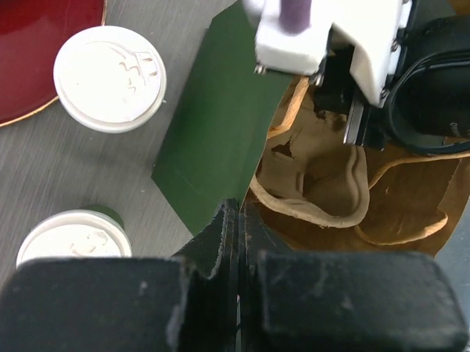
Relative to the jaws, the side-to-side position of the round red plate at (38,12) is 216 millimetres left.
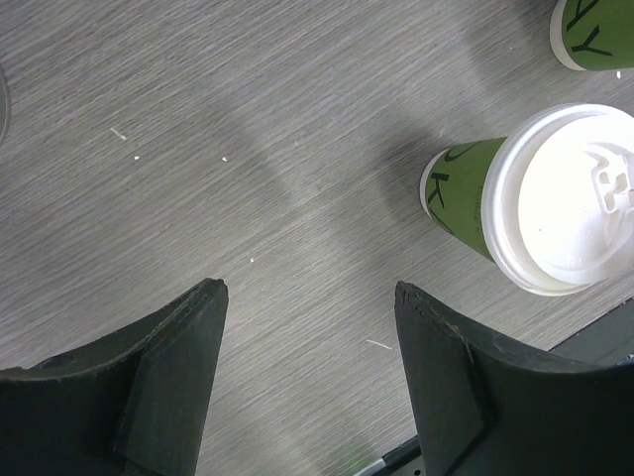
Relative to the jaws, the side-to-side position of the lid at (576,207) is 122 millimetres right.
